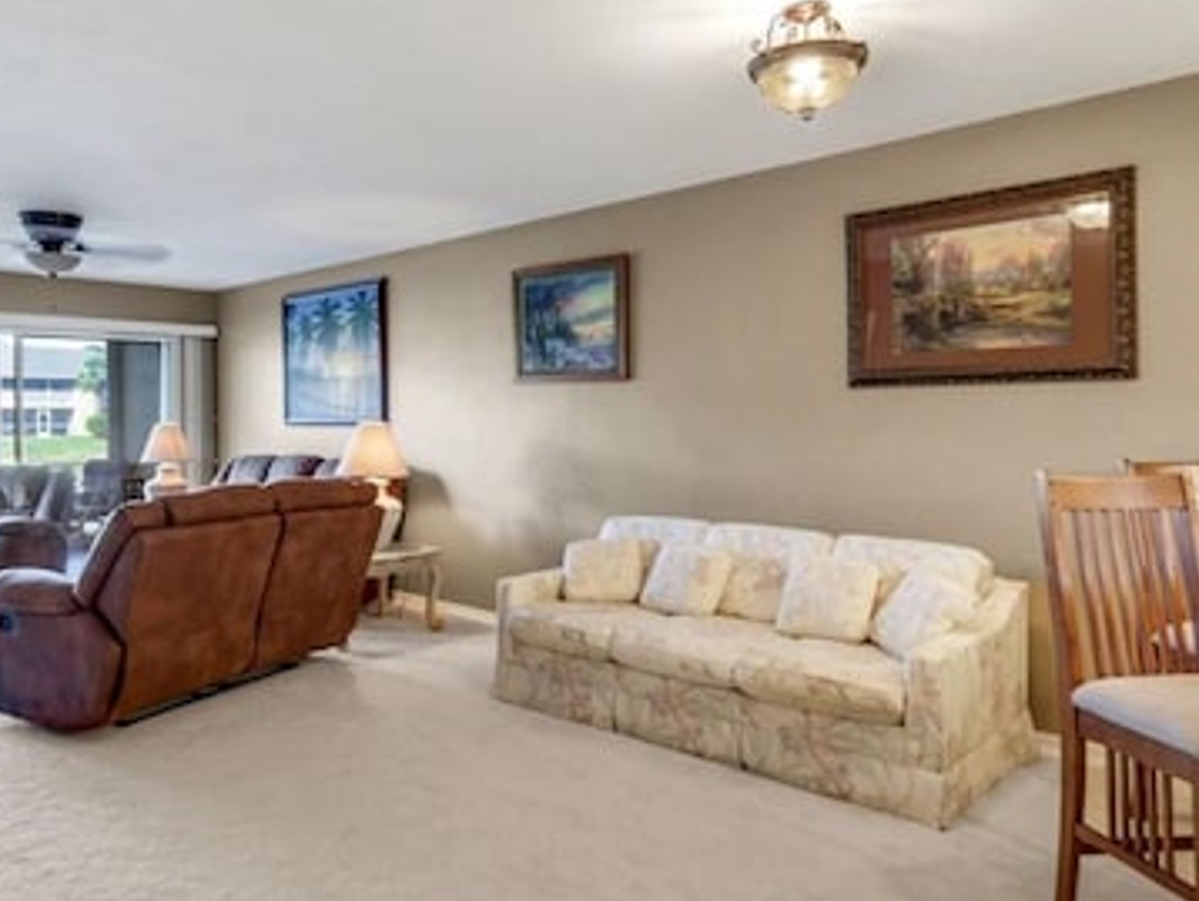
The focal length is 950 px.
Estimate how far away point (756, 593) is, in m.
3.943
